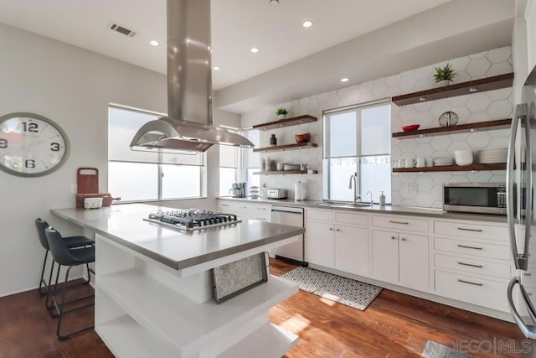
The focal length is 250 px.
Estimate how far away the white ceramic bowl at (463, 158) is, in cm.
265.8
